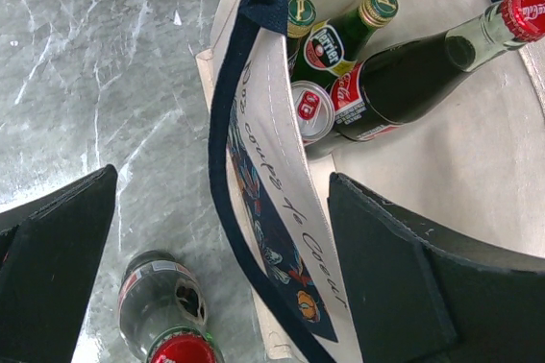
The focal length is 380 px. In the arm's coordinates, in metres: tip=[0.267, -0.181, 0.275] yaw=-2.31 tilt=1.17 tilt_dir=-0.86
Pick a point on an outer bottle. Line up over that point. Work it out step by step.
Outer bottle: at (328, 55)
Spot straight below the gripper: (163, 217)
Gap right in the picture ≈ 0.130 m
Gap up in the picture ≈ 0.141 m
Picture right, in the arm's axes = (cos(yaw), sin(yaw)) = (cos(-2.31), sin(-2.31)) = (-0.674, -0.739)
Picture up, in the arm's axes = (-sin(yaw), cos(yaw)) = (0.739, -0.674)
Move = gap right * picture right + gap up * picture up = 0.130 * (-0.674, -0.739) + 0.141 * (0.739, -0.674) = (0.017, -0.191) m
Target = tip + move = (0.267, -0.181) + (0.017, -0.191) = (0.284, -0.372) m
Length of the move = sqrt(0.017^2 + (-0.191)^2) = 0.192 m
Lined up already (within 0.02 m)? 0.192 >= 0.02, so no
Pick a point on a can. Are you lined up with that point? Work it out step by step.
Can: at (315, 112)
Spot straight below the gripper: (163, 217)
Gap right in the picture ≈ 0.110 m
Gap up in the picture ≈ 0.081 m
Picture right, in the arm's axes = (cos(yaw), sin(yaw)) = (cos(-2.31), sin(-2.31)) = (-0.674, -0.739)
Picture up, in the arm's axes = (-sin(yaw), cos(yaw)) = (0.739, -0.674)
Move = gap right * picture right + gap up * picture up = 0.110 * (-0.674, -0.739) + 0.081 * (0.739, -0.674) = (-0.014, -0.136) m
Target = tip + move = (0.267, -0.181) + (-0.014, -0.136) = (0.253, -0.317) m
Length of the move = sqrt((-0.014)^2 + (-0.136)^2) = 0.137 m
Lined up (within 0.02 m)? 0.137 >= 0.02, so no
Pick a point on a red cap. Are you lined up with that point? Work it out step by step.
Red cap: at (522, 5)
Spot straight below the gripper: (163, 217)
Gap right in the picture ≈ 0.147 m
Gap up in the picture ≈ 0.091 m
Picture right, in the arm's axes = (cos(yaw), sin(yaw)) = (cos(-2.31), sin(-2.31)) = (-0.674, -0.739)
Picture up, in the arm's axes = (-sin(yaw), cos(yaw)) = (0.739, -0.674)
Move = gap right * picture right + gap up * picture up = 0.147 * (-0.674, -0.739) + 0.091 * (0.739, -0.674) = (-0.032, -0.170) m
Target = tip + move = (0.267, -0.181) + (-0.032, -0.170) = (0.235, -0.351) m
Length of the move = sqrt((-0.032)^2 + (-0.170)^2) = 0.173 m
Lined up (within 0.02 m)? 0.173 >= 0.02, so no
